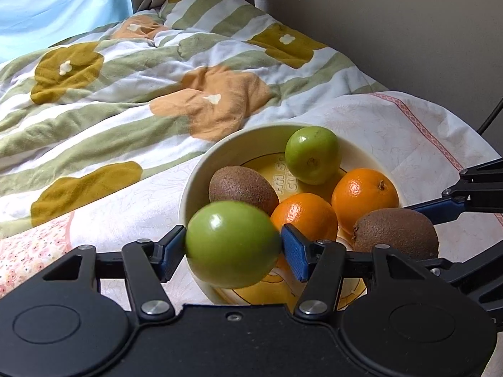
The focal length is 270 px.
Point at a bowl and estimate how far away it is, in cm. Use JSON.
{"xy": [257, 148], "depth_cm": 26.6}
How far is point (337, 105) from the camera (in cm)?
35.6
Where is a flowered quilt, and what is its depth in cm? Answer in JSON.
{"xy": [64, 126], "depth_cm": 55.2}
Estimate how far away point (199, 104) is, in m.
0.593
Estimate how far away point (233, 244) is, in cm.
12.5
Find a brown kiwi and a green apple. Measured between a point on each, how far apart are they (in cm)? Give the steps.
Brown kiwi: pixel (404, 229), depth: about 13.3 cm
Green apple: pixel (233, 243), depth: about 12.5 cm
Gap across the image: about 10.2 cm
Depth gap = 13.3 - 12.5 = 0.8 cm
Total distance = sqrt(gap across the image^2 + depth gap^2) = sqrt(10.2^2 + 0.8^2) = 10.2 cm
